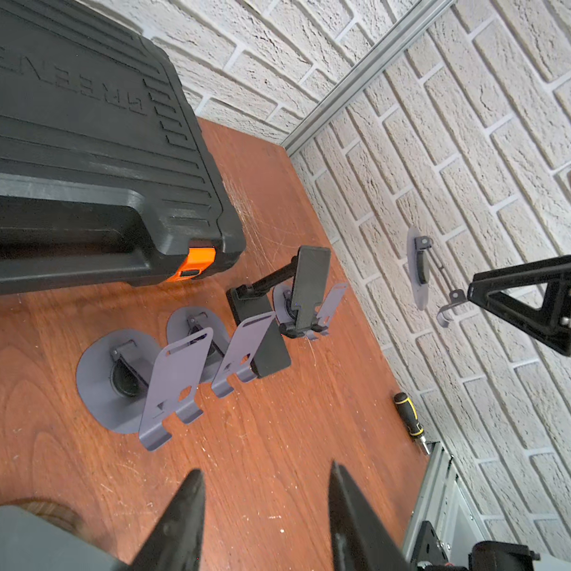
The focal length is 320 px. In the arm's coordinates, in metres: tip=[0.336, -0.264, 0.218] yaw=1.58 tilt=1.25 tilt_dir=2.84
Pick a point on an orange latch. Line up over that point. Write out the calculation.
Orange latch: pixel (202, 256)
Spot straight below the gripper: (67, 522)
Gap right in the image ≈ 0.036 m
Gap up in the image ≈ 0.208 m
Image right, in the arm's axes = (cos(yaw), sin(yaw)) = (cos(1.58), sin(1.58)) = (-0.009, 1.000)
Image up, in the arm's axes = (-sin(yaw), cos(yaw)) = (-1.000, -0.009)
Move = gap right * image right + gap up * image up = 0.036 * (-0.009, 1.000) + 0.208 * (-1.000, -0.009) = (-0.208, 0.034) m
Target = tip + move = (0.336, -0.264) + (-0.208, 0.034) = (0.128, -0.230) m
Length of the move = sqrt((-0.208)^2 + 0.034^2) = 0.211 m
Lined up to begin with (within 0.02 m)? 0.211 >= 0.02, so no
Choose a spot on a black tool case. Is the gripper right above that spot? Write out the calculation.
Black tool case: pixel (18, 167)
Spot straight below the gripper: (67, 522)
Gap right in the image ≈ -0.114 m
Gap up in the image ≈ 0.177 m
Image right, in the arm's axes = (cos(yaw), sin(yaw)) = (cos(1.58), sin(1.58)) = (-0.009, 1.000)
Image up, in the arm's axes = (-sin(yaw), cos(yaw)) = (-1.000, -0.009)
Move = gap right * image right + gap up * image up = -0.114 * (-0.009, 1.000) + 0.177 * (-1.000, -0.009) = (-0.176, -0.116) m
Target = tip + move = (0.336, -0.264) + (-0.176, -0.116) = (0.160, -0.380) m
Length of the move = sqrt((-0.176)^2 + (-0.116)^2) = 0.211 m
Lined up (within 0.02 m)? 0.211 >= 0.02, so no
